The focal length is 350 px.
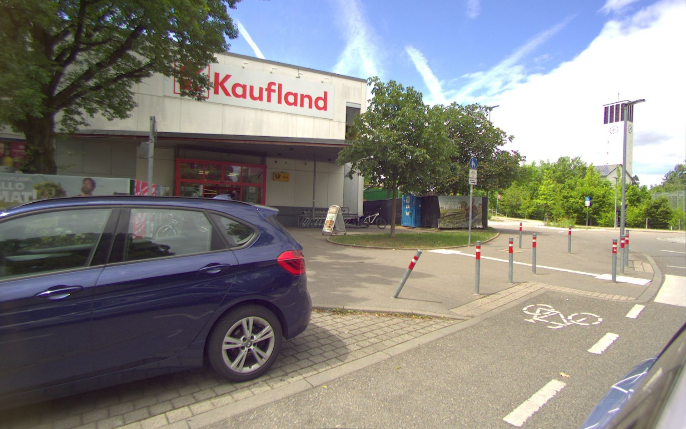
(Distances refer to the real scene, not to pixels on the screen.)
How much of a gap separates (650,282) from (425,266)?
15.1ft

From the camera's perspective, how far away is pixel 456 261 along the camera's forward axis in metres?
9.67

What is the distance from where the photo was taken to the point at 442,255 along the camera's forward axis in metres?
10.7

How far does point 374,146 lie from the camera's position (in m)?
13.2

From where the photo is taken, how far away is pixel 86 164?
63.7ft

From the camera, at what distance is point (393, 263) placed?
9.15 metres

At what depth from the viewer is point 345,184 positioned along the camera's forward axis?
2535 centimetres

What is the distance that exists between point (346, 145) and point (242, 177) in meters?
8.10

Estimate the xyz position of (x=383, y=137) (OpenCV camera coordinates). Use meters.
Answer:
(1.89, -2.94, 14.84)

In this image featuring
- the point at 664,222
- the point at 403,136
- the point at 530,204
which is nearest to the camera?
the point at 403,136

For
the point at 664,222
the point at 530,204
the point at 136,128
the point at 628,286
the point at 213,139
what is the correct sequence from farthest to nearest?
the point at 530,204 → the point at 664,222 → the point at 136,128 → the point at 213,139 → the point at 628,286

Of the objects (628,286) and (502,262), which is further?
(502,262)

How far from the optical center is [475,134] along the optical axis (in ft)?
66.8

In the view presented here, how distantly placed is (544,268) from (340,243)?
6.76m

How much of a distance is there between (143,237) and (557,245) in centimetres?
1413

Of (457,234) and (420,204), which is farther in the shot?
(420,204)

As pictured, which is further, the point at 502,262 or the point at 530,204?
the point at 530,204

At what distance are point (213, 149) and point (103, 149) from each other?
5.81 meters

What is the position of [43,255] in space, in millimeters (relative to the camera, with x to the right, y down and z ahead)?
(-2980, 432, 3579)

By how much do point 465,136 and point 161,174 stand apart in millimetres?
18295

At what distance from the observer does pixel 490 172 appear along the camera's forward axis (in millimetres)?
19484

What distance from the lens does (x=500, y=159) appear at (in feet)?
65.0

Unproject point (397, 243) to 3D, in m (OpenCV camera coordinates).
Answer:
(2.21, 1.18, 13.37)
